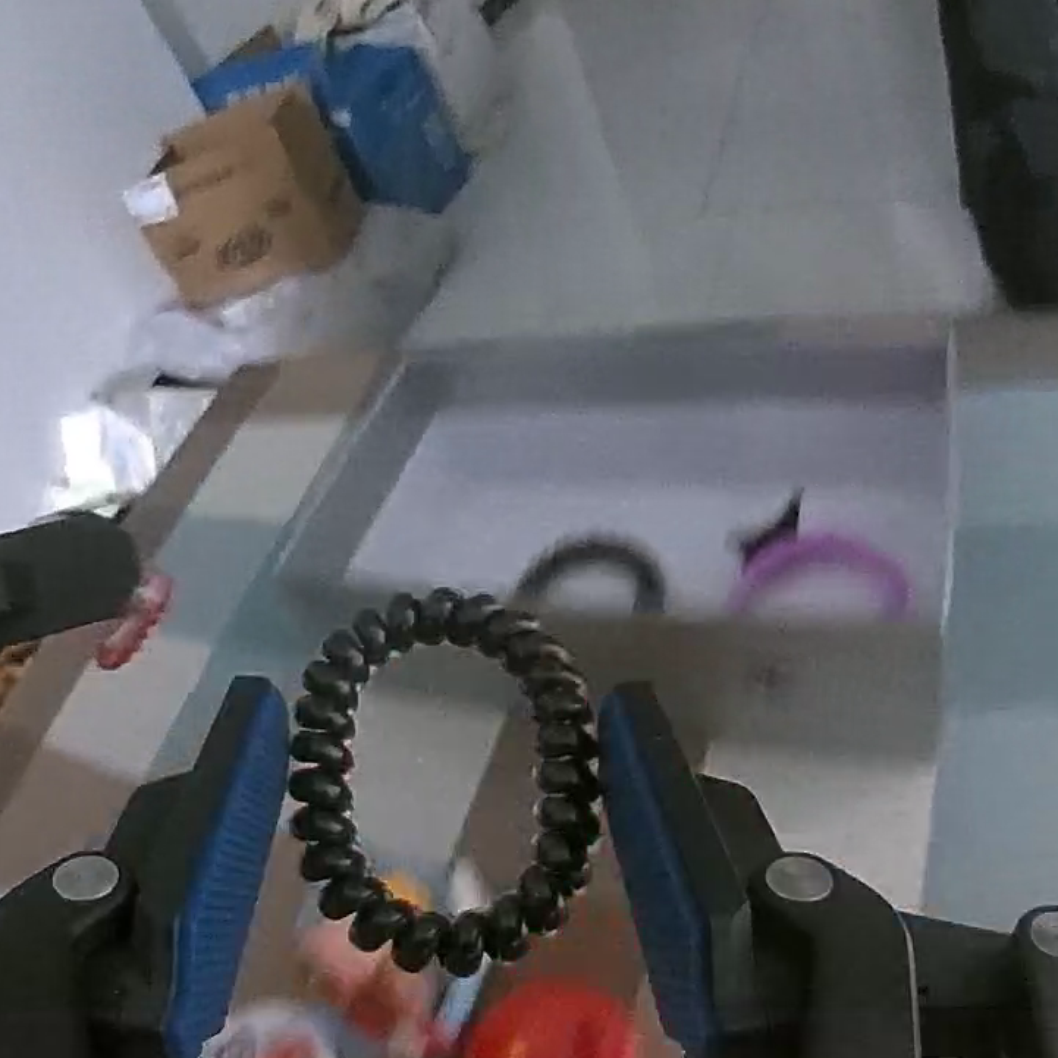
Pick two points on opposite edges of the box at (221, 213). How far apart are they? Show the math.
Real span ≈ 29.0 cm
Edges: (153, 248), (337, 156)
Span in pixels = sqrt((337 - 153)^2 + (248 - 156)^2) = 206 px
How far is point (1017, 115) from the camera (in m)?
0.374
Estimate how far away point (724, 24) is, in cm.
171.4
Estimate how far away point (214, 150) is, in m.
1.128
